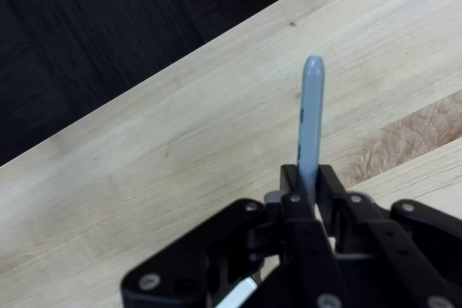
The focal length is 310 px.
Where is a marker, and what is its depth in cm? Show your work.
Location: (311, 111)
Edges: (298, 129), (321, 131)
Span in the image = sqrt((321 - 298)**2 + (131 - 129)**2) = 23 px
Physical span ~ 1.1 cm
Distance from the camera = focal length * physical span / span in the image = 310 * 1.1 / 23 = 14.8 cm
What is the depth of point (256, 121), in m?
0.32
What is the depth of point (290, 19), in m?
0.29
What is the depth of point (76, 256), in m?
0.37
